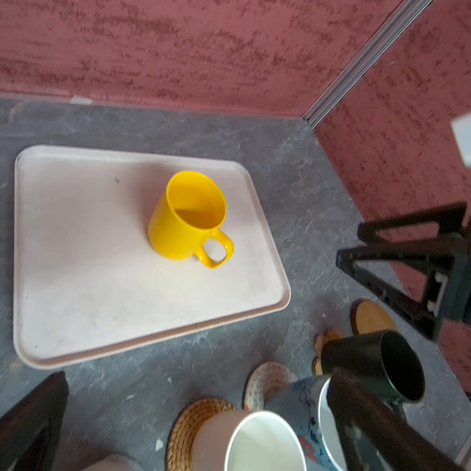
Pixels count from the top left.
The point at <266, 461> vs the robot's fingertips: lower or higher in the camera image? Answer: lower
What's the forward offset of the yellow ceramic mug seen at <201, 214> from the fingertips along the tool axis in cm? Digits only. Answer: 27.2
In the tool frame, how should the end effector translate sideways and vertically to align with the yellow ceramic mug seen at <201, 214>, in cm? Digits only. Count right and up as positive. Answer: (+1.0, -5.3)
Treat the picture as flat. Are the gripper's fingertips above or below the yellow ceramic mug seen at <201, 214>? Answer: below
